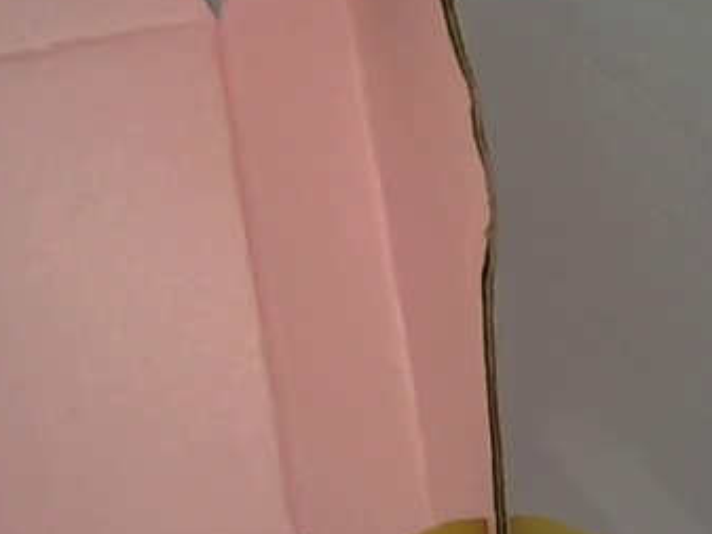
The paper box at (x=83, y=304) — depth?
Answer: 24 centimetres
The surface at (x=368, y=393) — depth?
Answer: 22 centimetres
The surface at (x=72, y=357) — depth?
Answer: 24 centimetres
